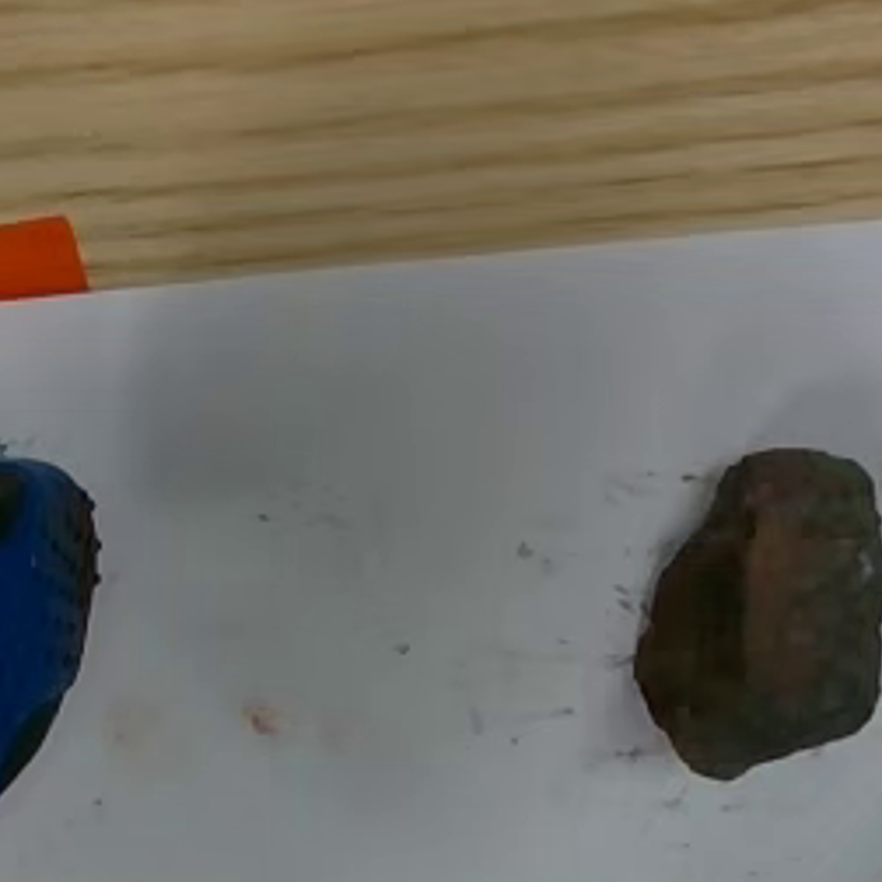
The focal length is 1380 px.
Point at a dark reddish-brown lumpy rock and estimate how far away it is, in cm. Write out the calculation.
Pixel: (764, 624)
Edges: (742, 772), (790, 450)
Span in the image = sqrt((790 - 742)^2 + (772 - 450)^2) = 326 px
Physical span ≈ 2.8 cm
Depth = focal length * physical span / span in the image = 1380 * 2.8 / 326 = 11.9 cm
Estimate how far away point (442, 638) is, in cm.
13.3
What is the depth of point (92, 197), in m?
0.117
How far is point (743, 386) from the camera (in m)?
0.123
